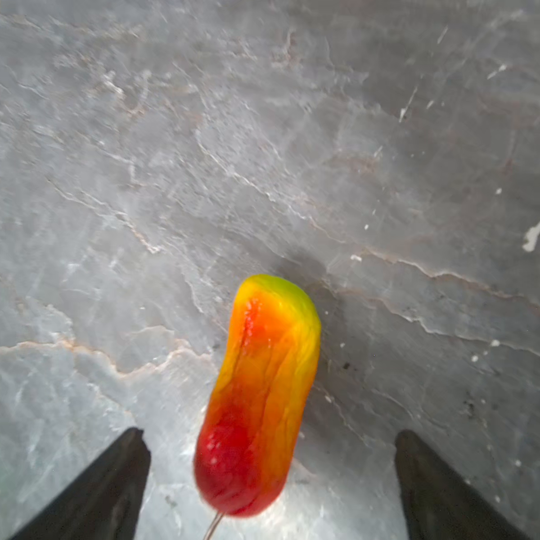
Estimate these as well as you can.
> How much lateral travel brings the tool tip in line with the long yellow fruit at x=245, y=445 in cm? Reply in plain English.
0.9 cm to the left, more or less.
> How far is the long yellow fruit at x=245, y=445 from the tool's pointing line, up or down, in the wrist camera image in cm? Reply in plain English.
Moving 0.8 cm down aligns it.
